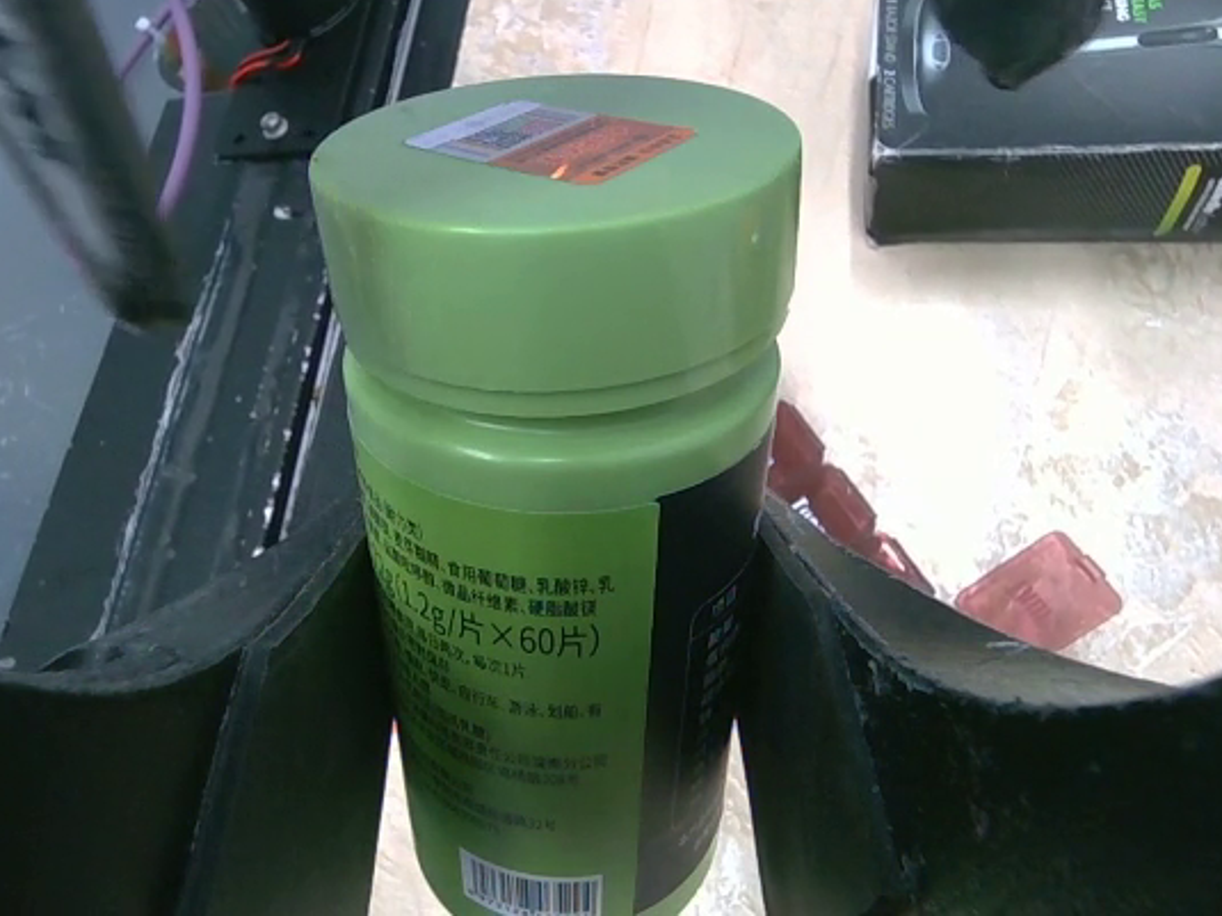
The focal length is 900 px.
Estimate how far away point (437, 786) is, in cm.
11.2
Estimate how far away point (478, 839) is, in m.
0.112
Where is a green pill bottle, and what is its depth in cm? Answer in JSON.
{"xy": [560, 254], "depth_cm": 7.2}
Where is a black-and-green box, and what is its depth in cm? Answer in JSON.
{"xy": [1154, 138], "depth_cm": 28.6}
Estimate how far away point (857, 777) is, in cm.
8.0
